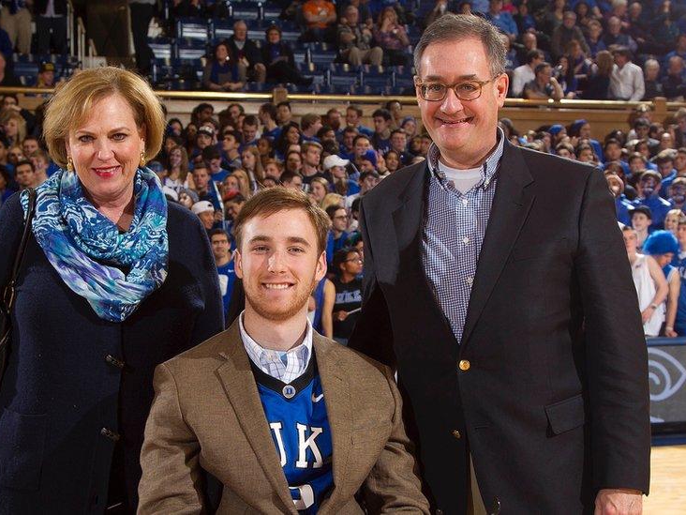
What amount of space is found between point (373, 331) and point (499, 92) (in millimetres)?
656

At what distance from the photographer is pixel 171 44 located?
12255 mm

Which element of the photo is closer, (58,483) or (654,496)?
(58,483)

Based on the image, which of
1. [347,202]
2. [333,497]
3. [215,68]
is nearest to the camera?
[333,497]

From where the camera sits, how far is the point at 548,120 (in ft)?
40.8

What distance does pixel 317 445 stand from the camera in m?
2.10

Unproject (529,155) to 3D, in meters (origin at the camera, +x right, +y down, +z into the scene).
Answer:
(0.44, -0.24, 2.30)

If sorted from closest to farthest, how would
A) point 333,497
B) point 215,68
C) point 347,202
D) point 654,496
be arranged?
point 333,497 < point 654,496 < point 347,202 < point 215,68

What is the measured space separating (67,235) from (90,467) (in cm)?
53

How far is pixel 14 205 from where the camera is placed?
2.20 metres

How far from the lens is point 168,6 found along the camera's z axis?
514 inches

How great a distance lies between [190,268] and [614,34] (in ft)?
43.9

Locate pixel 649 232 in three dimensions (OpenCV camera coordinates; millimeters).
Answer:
(2908, -240, 9279)

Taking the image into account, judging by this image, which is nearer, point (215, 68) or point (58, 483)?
point (58, 483)

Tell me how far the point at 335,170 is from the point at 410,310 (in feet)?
22.4

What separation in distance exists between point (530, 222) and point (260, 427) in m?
0.76

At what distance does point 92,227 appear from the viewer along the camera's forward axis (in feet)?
7.02

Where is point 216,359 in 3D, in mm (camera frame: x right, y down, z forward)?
(-280, 227, 2126)

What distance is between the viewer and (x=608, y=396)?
2127 millimetres

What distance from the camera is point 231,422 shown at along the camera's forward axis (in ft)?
6.75

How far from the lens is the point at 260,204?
2234 millimetres

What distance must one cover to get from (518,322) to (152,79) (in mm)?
10068

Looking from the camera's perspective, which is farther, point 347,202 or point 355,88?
point 355,88
